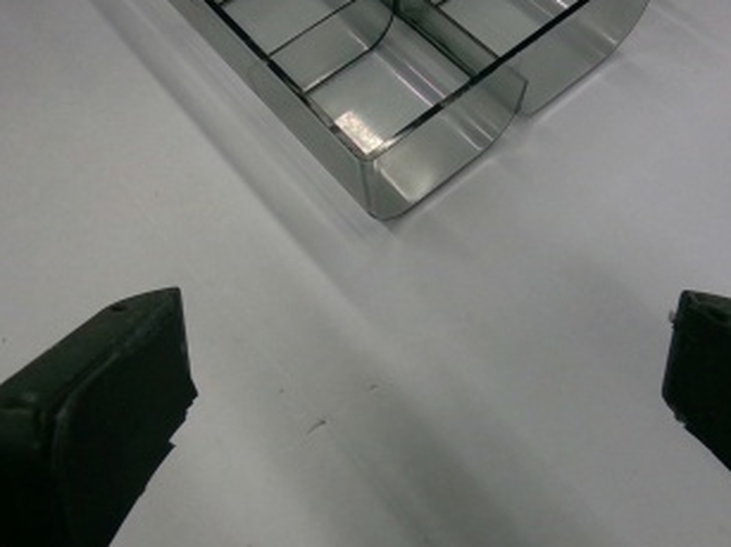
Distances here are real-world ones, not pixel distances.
Please estimate how far the spot at pixel (367, 224) lies from the spot at pixel (5, 127). Tell me briefly.
0.144 m or so.

Tell me the distance from the camera to the spot at pixel (441, 170). Answer in a sentence.
I'd say 0.162 m.

How far does the spot at pixel (363, 391) lie from the point of view of this shot? Answer in a sentence.
The spot at pixel (363, 391) sits about 0.152 m away.

Which is nearer in depth, the spot at pixel (632, 162) or the spot at pixel (5, 127)? Answer in a sentence.
That's the spot at pixel (632, 162).

How far is the spot at pixel (632, 162) located from the spot at pixel (441, 170)? Tell me briefly.
approx 0.067 m

what depth is the spot at pixel (367, 224) at
Tell me briefly.
0.171 m, roughly.

Find the real distance, not the image one, between the spot at pixel (577, 212) and the spot at pixel (603, 91). Tell me briefly.
Somewhere around 0.051 m.

